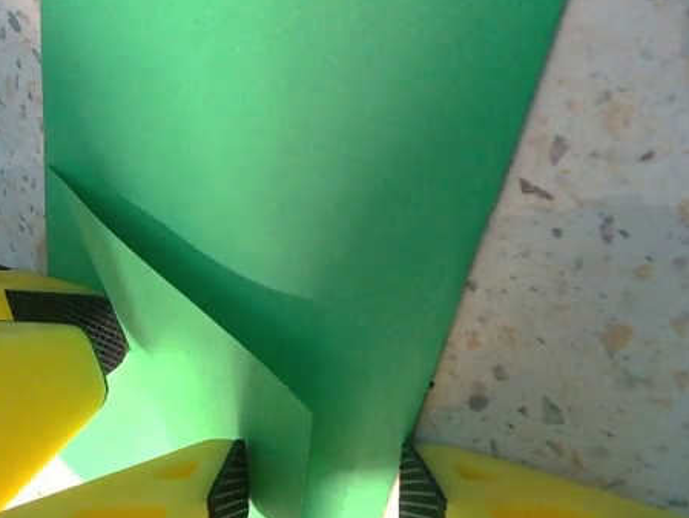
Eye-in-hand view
The depth of the spot at <358, 326> is 0.090 metres.
Seen from the camera, the spot at <270, 483> lies at a depth of 0.112 metres.
The spot at <355, 79> appears at a camera distance of 0.078 metres.
In camera coordinates, the spot at <77, 80> has a depth of 0.111 metres.
